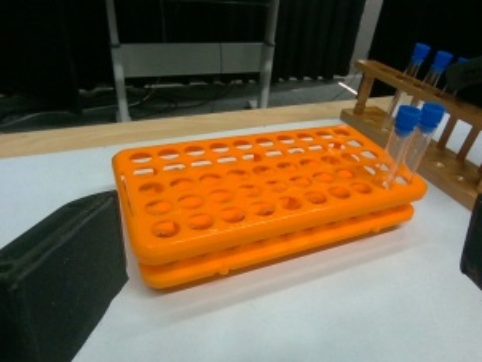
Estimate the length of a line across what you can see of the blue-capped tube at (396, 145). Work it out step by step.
True size ≈ 5.4 cm
Endpoints: (386, 170), (412, 107)
Apparent size = √((412 − 386)² + (170 − 107)²) = 68 px
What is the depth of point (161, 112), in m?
1.902
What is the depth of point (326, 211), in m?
0.254
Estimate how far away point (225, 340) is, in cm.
21.4
